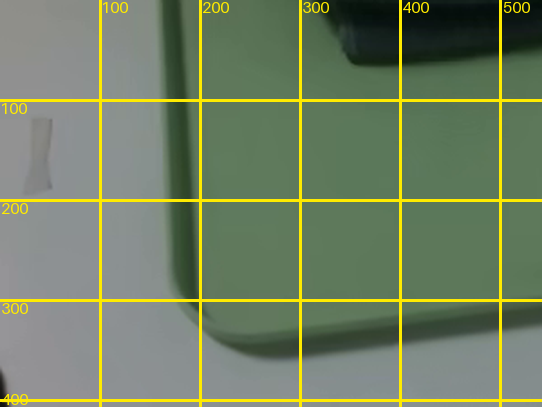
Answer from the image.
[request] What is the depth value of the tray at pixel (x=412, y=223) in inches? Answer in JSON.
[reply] {"result_in": 17.8}
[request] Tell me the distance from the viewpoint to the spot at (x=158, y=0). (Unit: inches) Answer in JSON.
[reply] {"result_in": 20.8}
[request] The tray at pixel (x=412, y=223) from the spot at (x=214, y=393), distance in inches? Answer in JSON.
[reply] {"result_in": 4.2}
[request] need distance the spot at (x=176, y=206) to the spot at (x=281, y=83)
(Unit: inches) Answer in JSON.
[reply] {"result_in": 3.2}
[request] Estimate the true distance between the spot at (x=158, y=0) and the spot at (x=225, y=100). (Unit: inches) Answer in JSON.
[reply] {"result_in": 2.7}
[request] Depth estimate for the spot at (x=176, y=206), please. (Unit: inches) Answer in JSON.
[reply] {"result_in": 18.1}
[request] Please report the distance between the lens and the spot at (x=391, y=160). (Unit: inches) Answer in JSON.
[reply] {"result_in": 18.6}
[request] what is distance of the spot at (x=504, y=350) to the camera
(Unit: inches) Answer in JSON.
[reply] {"result_in": 16.4}
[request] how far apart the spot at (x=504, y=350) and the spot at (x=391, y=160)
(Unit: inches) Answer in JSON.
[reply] {"result_in": 3.9}
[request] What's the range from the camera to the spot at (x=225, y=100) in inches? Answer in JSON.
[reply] {"result_in": 19.5}
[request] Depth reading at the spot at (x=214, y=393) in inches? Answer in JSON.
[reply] {"result_in": 16.3}
